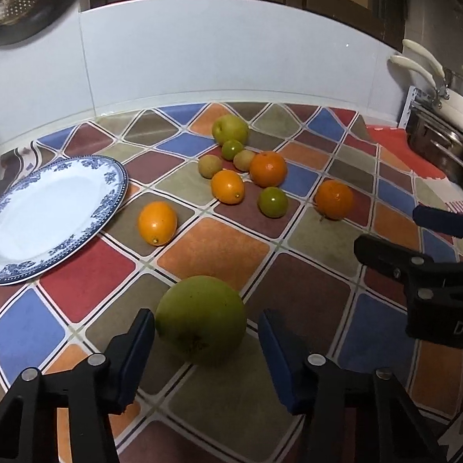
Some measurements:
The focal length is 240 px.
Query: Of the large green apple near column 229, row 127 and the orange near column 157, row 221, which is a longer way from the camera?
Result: The large green apple
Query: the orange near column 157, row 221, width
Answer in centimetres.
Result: 3.3 cm
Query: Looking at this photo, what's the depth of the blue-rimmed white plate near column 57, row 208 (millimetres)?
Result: 236 mm
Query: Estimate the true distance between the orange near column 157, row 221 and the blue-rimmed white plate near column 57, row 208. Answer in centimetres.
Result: 14.7 cm
